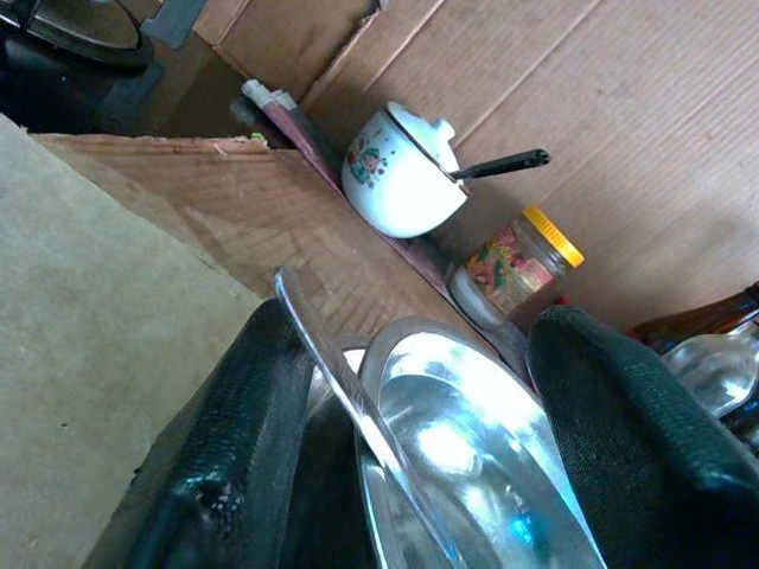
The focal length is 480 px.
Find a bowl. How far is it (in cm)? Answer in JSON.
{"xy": [399, 162], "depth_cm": 41.1}
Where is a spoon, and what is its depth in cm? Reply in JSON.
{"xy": [530, 159], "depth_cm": 36.0}
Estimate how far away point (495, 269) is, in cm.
46.0
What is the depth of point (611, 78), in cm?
48.1
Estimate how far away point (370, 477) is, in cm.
8.5
